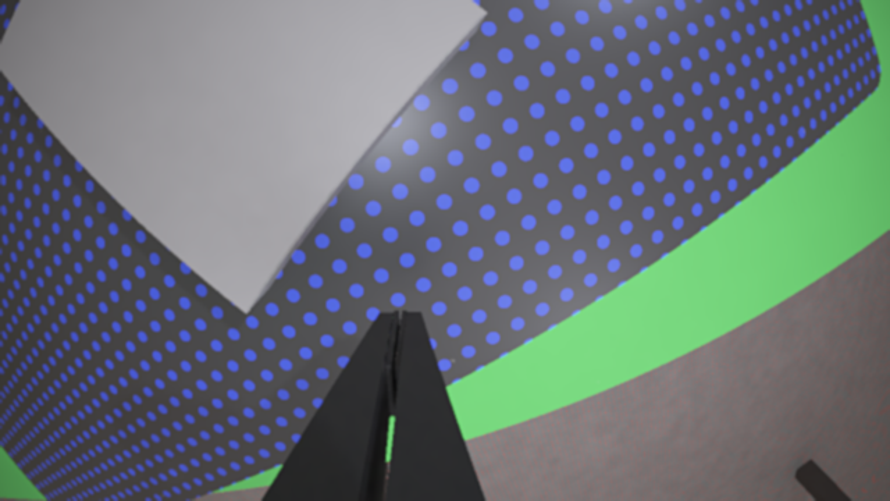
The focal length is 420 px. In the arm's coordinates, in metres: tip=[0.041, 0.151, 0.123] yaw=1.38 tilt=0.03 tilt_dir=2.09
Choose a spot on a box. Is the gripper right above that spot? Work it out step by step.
Box: at (228, 109)
Going straight down, the gripper lands at: (404, 295)
Offset right in the picture ~ -0.053 m
Offset up in the picture ~ 0.074 m
Picture right, in the arm's axes = (cos(yaw), sin(yaw)) = (cos(1.38), sin(1.38)) = (0.190, 0.982)
Picture up, in the arm's axes = (-sin(yaw), cos(yaw)) = (-0.982, 0.190)
Move = offset right * picture right + offset up * picture up = -0.053 * (0.190, 0.982) + 0.074 * (-0.982, 0.190) = (-0.083, -0.038) m
Goal = tip + move = (0.041, 0.151) + (-0.083, -0.038) = (-0.042, 0.113) m
Distance to move = sqrt((-0.083)**2 + (-0.038)**2) = 0.091 m
Lined up (within 0.02 m)? 0.091 >= 0.02, so no
